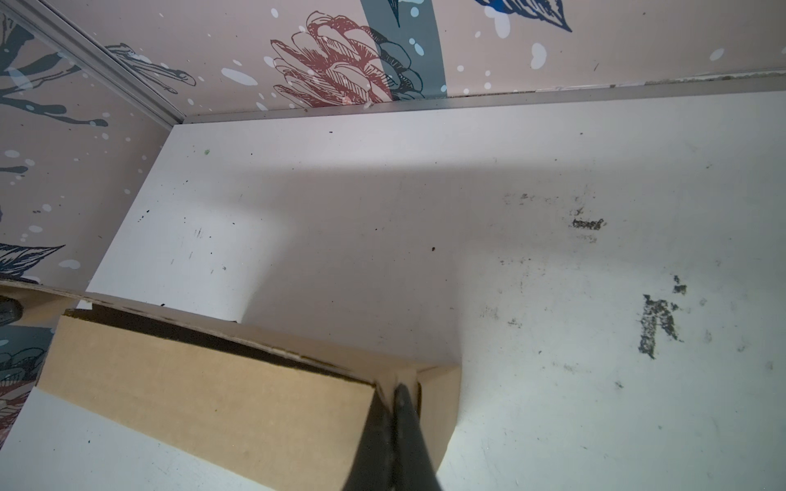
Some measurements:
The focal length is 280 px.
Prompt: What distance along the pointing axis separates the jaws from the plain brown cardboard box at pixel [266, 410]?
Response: Something like 2.4 cm.

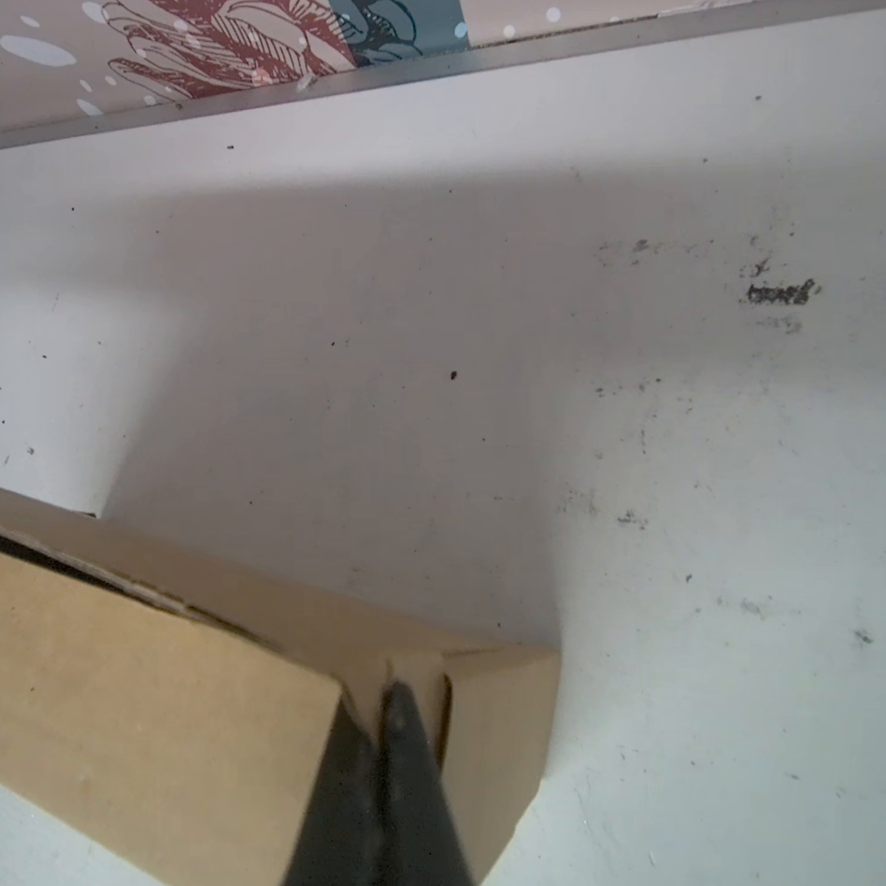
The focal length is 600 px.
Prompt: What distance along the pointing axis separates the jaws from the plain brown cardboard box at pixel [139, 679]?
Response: Something like 3.3 cm.

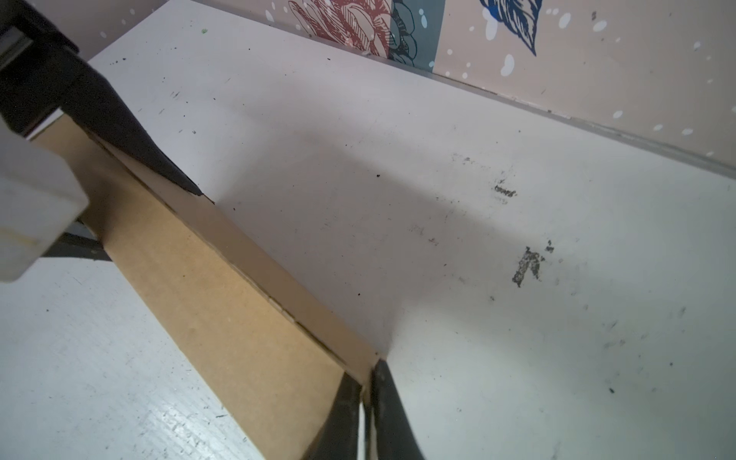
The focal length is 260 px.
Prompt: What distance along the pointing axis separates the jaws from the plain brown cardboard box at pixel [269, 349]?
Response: Something like 1.9 cm.

